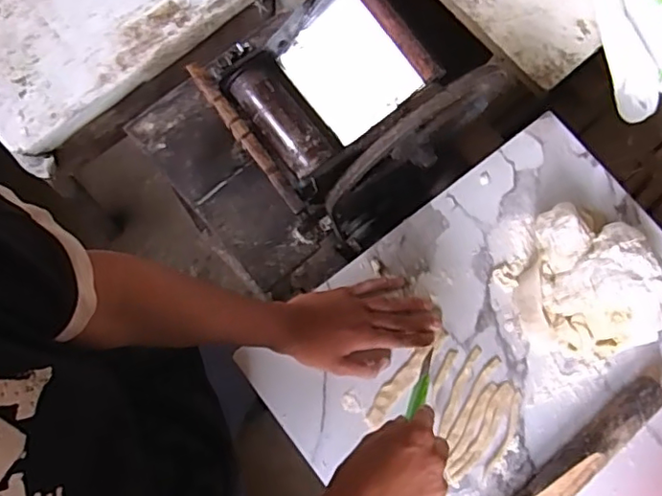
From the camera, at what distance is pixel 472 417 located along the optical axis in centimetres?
63.9

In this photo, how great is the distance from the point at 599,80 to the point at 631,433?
73.3 cm

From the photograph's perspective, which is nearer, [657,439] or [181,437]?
[181,437]

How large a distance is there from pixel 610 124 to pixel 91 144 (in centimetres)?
96.6

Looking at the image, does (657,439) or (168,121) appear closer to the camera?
(657,439)

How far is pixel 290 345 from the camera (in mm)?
590

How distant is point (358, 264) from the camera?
2.174 feet

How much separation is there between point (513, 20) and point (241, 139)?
579 mm

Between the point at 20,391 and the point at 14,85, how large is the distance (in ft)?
2.548

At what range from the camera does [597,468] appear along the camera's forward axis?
0.609 metres

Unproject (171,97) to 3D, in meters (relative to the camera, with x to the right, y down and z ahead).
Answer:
(-0.254, -0.241, 0.920)

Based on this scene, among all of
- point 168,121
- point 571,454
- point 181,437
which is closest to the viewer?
point 181,437

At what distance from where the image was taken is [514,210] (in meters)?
0.697

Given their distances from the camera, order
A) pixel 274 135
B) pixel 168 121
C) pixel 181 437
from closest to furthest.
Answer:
pixel 181 437
pixel 274 135
pixel 168 121

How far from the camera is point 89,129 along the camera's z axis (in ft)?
3.176

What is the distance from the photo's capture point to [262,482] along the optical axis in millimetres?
1260

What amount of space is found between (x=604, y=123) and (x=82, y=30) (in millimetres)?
959

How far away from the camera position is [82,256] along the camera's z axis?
363 millimetres

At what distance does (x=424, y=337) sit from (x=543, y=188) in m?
0.238

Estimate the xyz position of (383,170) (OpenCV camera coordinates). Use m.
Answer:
(0.064, -0.094, 0.710)

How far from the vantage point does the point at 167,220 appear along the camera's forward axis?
1.503 meters

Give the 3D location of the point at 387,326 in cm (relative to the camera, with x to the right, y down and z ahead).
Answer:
(6.1, 8.6, 63.2)

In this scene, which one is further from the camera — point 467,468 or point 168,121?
point 168,121
